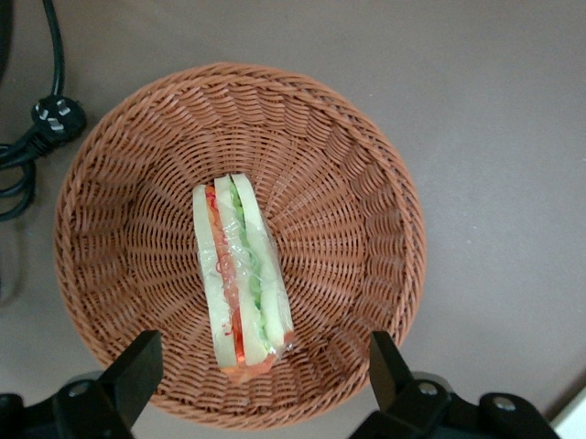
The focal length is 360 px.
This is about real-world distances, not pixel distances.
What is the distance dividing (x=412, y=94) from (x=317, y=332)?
0.228m

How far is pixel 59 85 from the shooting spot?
0.307 m

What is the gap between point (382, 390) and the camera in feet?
0.411

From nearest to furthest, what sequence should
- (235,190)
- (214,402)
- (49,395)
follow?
(235,190), (214,402), (49,395)

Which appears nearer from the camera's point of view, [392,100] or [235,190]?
[235,190]

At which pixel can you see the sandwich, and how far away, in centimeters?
(241, 280), 23.3 centimeters

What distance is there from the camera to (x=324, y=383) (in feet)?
0.982

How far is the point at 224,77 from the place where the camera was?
253 mm

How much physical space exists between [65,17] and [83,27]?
17 mm

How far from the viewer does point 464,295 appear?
33.1cm

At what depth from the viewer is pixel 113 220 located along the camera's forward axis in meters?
0.307

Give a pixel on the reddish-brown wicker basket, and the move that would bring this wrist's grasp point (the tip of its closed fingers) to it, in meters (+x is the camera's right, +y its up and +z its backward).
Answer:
(358, 192), offset (0.065, 0.079, -0.138)

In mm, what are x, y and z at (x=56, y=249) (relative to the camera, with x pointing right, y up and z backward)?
(-190, -20, -280)

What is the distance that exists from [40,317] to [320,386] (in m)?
0.281

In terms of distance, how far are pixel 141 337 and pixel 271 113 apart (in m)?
0.201

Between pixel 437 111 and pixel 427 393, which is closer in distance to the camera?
pixel 427 393

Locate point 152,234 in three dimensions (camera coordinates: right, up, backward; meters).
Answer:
(-0.129, -0.009, -0.319)

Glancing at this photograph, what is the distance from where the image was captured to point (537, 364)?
1.113 feet

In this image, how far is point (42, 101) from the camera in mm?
290
